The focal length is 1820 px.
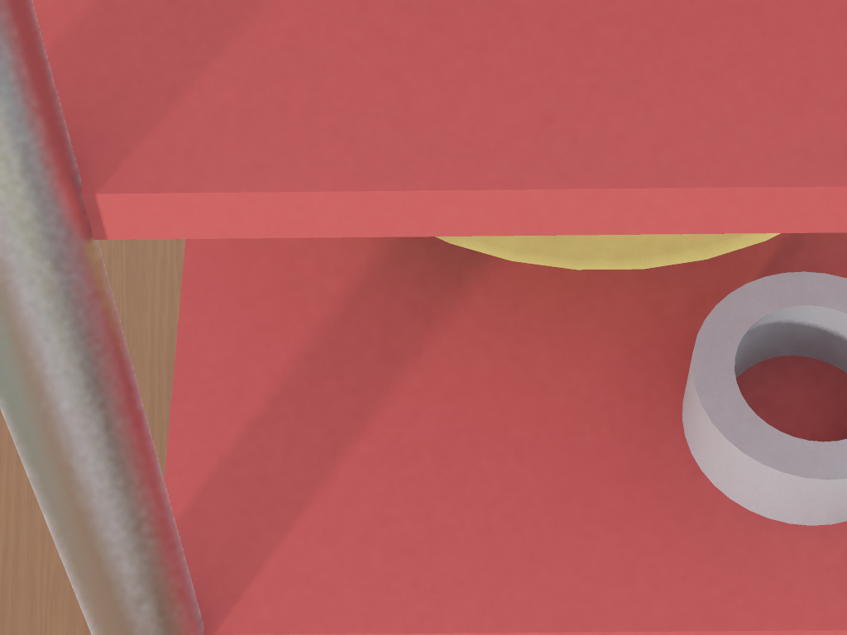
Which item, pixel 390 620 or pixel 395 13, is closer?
pixel 395 13

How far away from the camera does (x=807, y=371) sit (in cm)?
38.4

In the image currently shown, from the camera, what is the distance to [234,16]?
25.3cm

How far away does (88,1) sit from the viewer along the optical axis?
255 mm

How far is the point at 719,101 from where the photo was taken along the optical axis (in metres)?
0.24

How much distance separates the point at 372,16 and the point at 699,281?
163 mm

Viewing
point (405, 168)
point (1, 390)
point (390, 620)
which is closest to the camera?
point (405, 168)

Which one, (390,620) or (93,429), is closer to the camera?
(93,429)

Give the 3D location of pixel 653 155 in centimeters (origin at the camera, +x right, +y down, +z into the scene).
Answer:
(3.0, -2.1, 23.8)

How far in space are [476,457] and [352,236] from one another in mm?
137

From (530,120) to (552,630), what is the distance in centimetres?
14.0

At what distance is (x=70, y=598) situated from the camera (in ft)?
2.21

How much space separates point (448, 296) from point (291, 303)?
0.03 m

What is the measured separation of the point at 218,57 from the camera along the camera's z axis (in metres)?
0.25

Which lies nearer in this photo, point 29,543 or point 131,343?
point 29,543

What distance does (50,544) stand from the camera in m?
0.69

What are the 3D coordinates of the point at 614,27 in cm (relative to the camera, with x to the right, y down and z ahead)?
(2.6, -4.0, 25.1)

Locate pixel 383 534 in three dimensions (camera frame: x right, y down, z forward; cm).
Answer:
(-0.8, 4.3, 36.4)

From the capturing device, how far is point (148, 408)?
718 mm

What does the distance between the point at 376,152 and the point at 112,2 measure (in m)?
0.05

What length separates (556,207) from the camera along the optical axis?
239 millimetres

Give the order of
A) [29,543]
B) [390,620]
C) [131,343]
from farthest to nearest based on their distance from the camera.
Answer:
[131,343], [29,543], [390,620]
